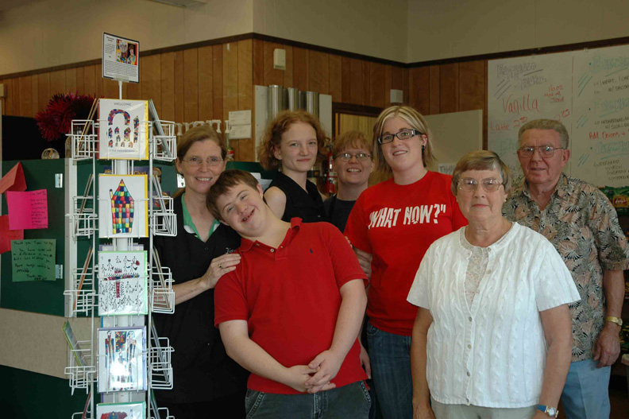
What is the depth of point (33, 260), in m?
3.395
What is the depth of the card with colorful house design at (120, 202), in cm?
182.6
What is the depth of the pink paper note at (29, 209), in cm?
339.8
